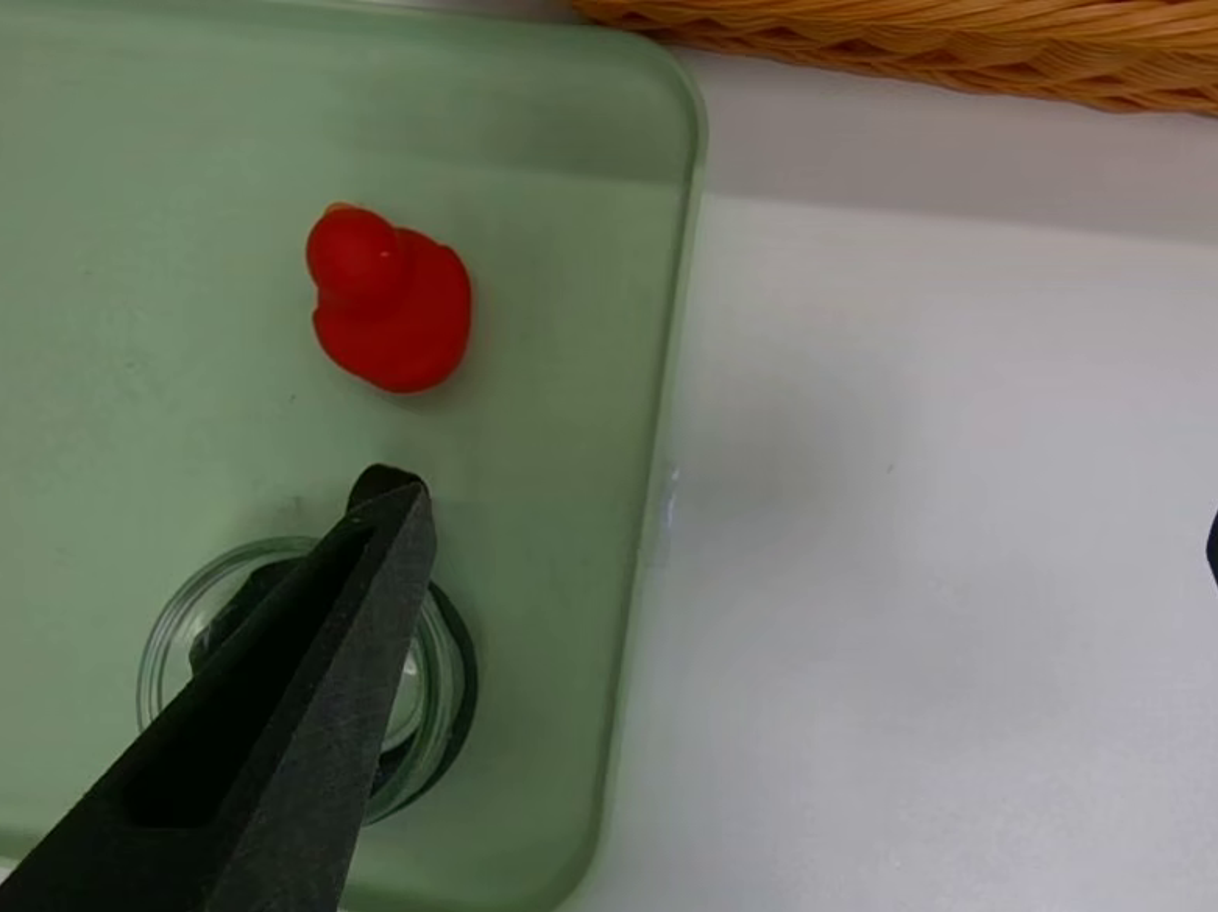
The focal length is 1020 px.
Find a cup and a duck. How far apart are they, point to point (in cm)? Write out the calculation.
Cup: pixel (442, 672), depth ≈ 25.4 cm
Duck: pixel (390, 301), depth ≈ 27.8 cm
Gap across the image ≈ 10.2 cm
Depth gap = 27.8 - 25.4 = 2.4 cm
Straight-line distance = sqrt(gap across the image^2 + depth gap^2) = sqrt(10.2^2 + 2.4^2) = 10.5 cm
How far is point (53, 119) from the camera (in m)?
0.320
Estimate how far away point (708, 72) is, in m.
0.316
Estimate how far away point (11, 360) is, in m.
0.312
